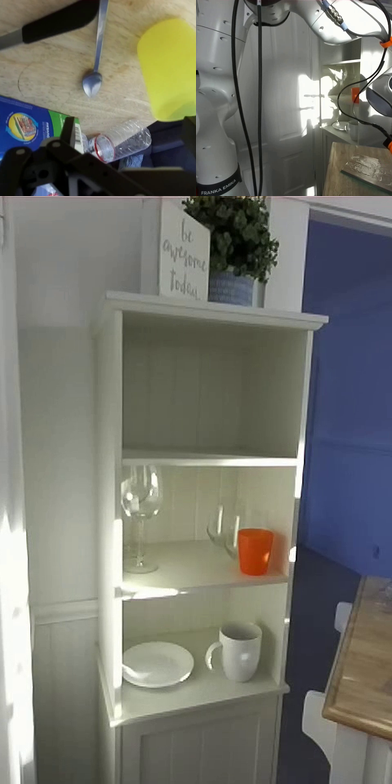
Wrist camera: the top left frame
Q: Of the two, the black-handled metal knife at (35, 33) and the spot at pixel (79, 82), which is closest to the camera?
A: The black-handled metal knife at (35, 33).
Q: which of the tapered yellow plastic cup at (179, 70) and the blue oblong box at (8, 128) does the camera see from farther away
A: The blue oblong box.
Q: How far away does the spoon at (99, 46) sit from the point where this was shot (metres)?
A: 0.208m.
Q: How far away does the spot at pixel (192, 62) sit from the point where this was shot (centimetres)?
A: 15.8cm.
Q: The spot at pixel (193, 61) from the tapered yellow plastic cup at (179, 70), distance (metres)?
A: 0.012m.
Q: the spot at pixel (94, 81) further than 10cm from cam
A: Yes.
